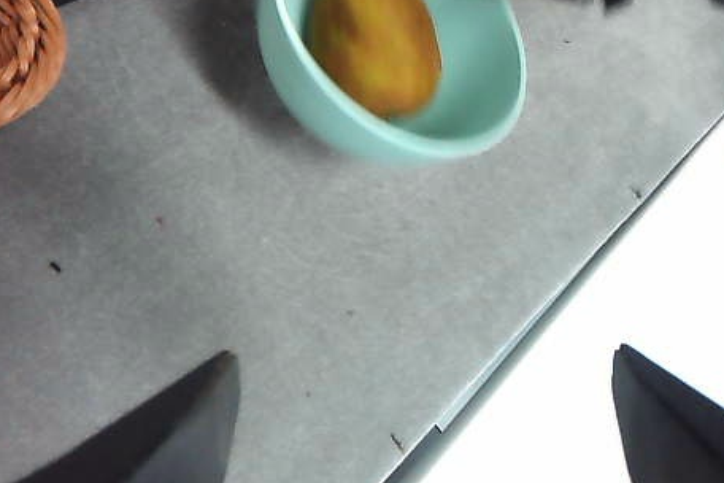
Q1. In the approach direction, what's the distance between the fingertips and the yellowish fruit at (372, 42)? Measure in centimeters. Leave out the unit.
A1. 22.1

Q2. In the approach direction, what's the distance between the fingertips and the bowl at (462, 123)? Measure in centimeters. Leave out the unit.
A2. 23.6

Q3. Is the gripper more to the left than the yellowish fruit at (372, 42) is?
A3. No.

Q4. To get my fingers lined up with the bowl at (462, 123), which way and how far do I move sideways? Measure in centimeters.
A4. right 1.6

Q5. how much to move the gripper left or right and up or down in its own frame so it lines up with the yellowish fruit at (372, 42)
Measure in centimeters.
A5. left 2.6 / up 2.2

